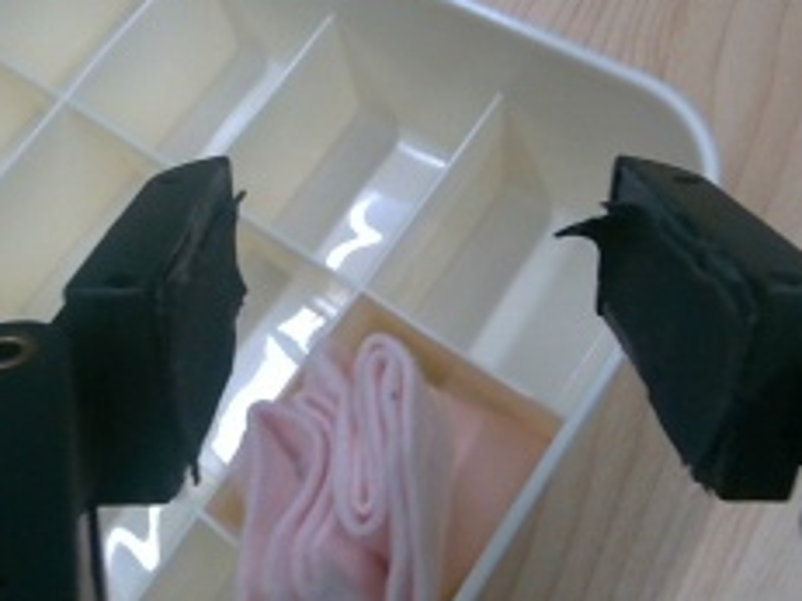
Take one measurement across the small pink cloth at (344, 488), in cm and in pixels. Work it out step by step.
True span ~ 4.2 cm
Edges: (241, 488), (449, 488)
Span in pixels = 449 - 241 = 208 px
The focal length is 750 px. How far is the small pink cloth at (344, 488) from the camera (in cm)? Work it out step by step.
Distance from the camera = focal length * true span / span in pixels = 750 * 4.2 / 208 = 15.1 cm
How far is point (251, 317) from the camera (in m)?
0.24
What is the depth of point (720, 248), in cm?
8.2
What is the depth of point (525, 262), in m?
0.23
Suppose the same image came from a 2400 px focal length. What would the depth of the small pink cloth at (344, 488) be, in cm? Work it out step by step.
Distance from the camera = focal length * true span / span in pixels = 2400 * 4.2 / 208 = 48.5 cm
